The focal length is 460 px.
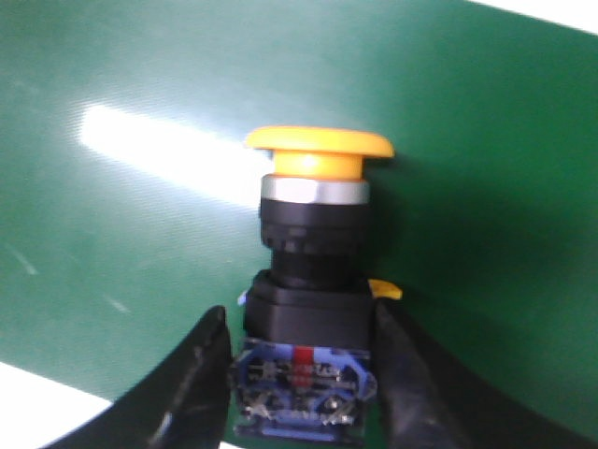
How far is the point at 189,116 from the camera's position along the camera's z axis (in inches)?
5.64

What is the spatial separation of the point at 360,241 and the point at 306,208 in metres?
0.016

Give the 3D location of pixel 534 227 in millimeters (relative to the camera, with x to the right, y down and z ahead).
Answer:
(70, 4, 136)

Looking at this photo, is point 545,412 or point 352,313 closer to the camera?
point 352,313

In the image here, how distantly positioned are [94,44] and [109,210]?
5.2 centimetres

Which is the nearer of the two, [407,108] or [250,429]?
[250,429]

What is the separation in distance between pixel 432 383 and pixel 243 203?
0.273 ft

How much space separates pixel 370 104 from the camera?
13.9cm

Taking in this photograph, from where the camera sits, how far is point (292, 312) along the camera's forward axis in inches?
4.09

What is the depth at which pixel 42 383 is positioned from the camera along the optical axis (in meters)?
0.151

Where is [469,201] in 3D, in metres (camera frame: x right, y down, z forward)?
(0.052, -0.004, 0.137)

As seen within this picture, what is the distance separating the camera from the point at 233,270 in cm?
14.4

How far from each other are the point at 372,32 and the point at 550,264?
0.086 meters

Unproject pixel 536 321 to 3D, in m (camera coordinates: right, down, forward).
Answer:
(0.071, 0.032, 0.137)

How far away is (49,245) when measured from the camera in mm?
149

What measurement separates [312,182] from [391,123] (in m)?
0.048

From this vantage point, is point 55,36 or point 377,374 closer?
point 377,374

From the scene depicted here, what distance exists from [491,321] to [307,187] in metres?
0.076

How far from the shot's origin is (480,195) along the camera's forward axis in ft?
0.450

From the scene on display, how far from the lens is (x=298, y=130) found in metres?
0.103

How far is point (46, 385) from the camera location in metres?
0.151
